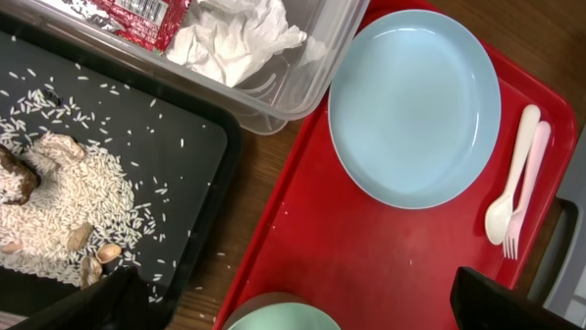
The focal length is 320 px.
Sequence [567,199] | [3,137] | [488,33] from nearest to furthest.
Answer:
[3,137] → [488,33] → [567,199]

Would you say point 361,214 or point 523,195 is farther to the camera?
point 523,195

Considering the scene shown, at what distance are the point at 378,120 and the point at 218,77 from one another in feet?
0.506

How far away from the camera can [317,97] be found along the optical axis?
7.50 inches

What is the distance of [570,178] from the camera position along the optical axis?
1.200 ft

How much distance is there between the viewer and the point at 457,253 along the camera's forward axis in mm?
343

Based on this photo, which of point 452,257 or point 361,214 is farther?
point 452,257

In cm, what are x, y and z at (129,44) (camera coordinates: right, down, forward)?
(-9.0, -6.6, 17.7)

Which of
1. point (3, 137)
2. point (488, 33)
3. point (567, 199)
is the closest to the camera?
point (3, 137)

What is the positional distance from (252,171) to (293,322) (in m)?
0.145

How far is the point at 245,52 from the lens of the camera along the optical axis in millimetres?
249

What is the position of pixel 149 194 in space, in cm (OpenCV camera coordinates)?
(-11.9, 2.5, 26.7)

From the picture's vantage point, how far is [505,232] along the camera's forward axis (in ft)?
1.124

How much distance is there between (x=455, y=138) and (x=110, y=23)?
323 millimetres

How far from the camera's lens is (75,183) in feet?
0.825

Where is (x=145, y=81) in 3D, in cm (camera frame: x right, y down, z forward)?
(-11.3, -6.5, 24.7)

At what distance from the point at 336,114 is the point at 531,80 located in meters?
0.220

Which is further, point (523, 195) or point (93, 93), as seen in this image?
point (523, 195)

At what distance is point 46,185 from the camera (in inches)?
9.69

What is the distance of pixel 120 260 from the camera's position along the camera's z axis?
10.46 inches

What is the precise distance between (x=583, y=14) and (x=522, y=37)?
9.2 centimetres

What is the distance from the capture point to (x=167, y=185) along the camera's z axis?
27.0cm
